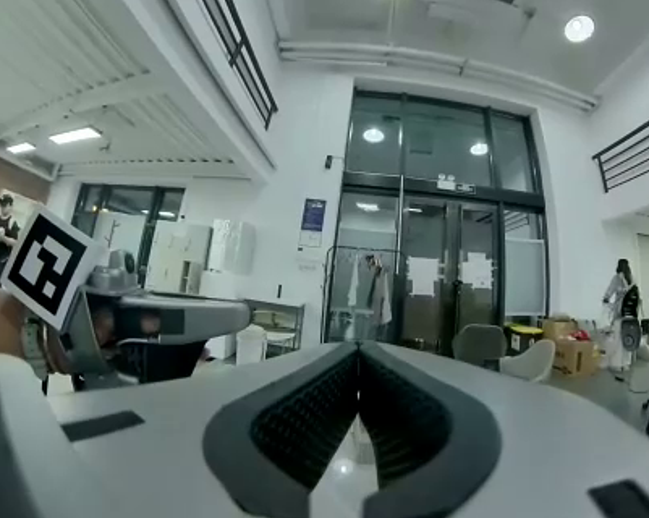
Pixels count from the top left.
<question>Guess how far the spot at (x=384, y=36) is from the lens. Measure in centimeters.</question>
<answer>328.6</answer>
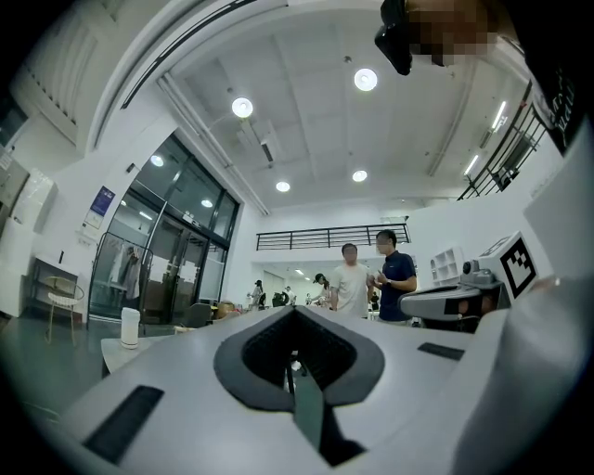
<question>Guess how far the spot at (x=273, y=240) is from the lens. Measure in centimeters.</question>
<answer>572.3</answer>
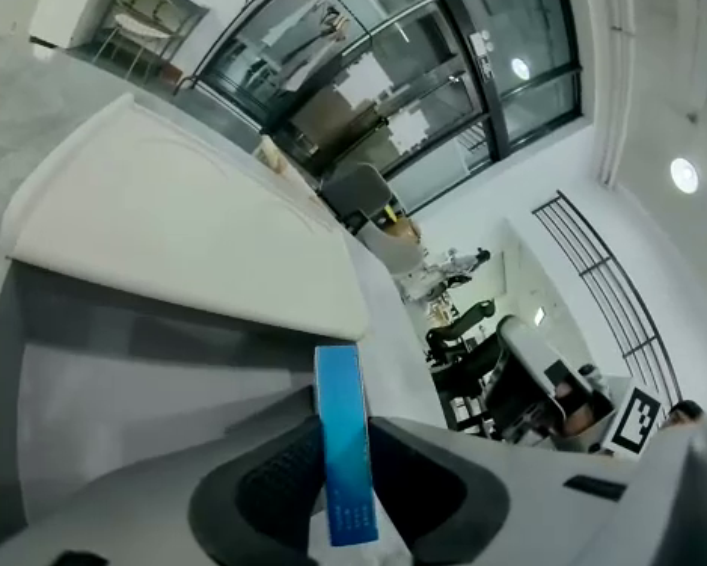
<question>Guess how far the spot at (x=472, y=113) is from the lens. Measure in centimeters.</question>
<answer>252.5</answer>
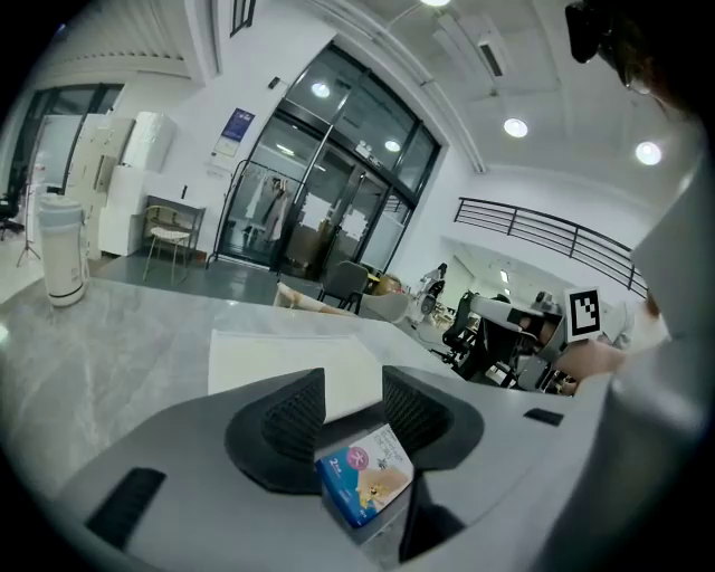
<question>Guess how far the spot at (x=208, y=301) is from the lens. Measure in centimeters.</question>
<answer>32.8</answer>
